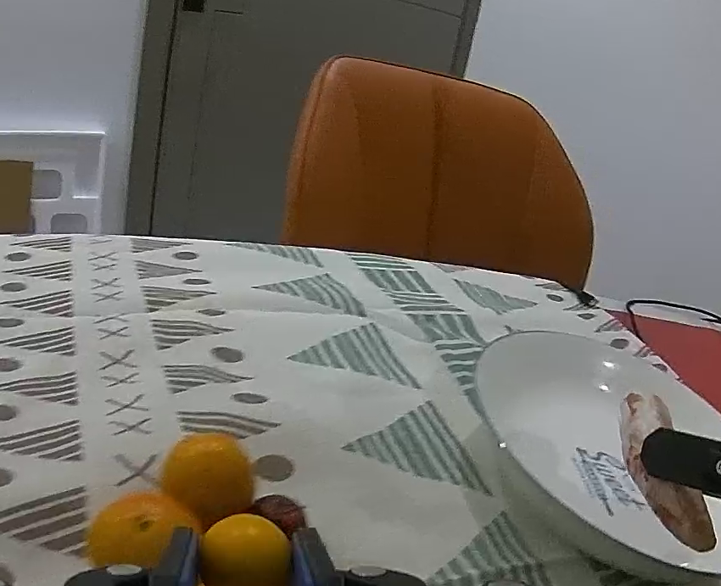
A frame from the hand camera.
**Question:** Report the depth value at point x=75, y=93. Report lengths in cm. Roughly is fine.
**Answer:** approx. 145 centimetres

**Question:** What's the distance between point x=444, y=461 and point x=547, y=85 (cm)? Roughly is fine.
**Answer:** approx. 135 centimetres

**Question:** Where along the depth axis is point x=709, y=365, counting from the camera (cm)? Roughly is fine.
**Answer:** approx. 57 centimetres

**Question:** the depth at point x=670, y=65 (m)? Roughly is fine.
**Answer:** approx. 1.08 metres

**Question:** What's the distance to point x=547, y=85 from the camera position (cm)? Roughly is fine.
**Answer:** approx. 144 centimetres

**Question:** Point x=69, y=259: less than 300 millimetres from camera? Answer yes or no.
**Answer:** no

